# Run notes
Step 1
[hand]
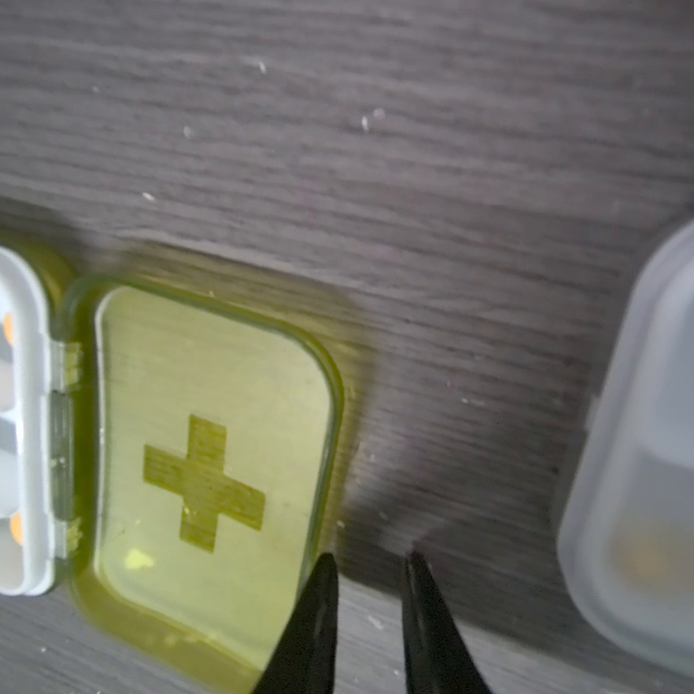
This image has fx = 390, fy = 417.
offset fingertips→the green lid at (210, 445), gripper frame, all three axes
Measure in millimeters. Using the gripper's own axes, the move from the fingertips to the green lid at (210, 445) is 47 millimetres to the left, 20 millimetres up and 19 millimetres forward.
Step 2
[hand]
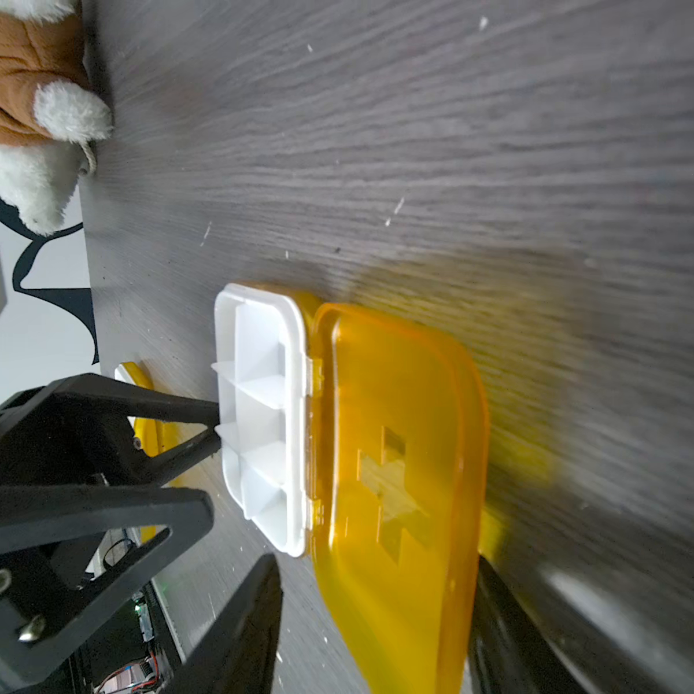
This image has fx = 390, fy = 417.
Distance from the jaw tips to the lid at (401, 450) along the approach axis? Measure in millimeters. Moving straight along its axis, the tool tip reaches the level of the lid at (401, 450) after 16 millimetres.
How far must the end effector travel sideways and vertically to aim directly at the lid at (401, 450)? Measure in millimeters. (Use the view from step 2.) The lateral and vertical move bringing the gripper in line with the lid at (401, 450) is 4 millimetres to the right and 21 millimetres up.
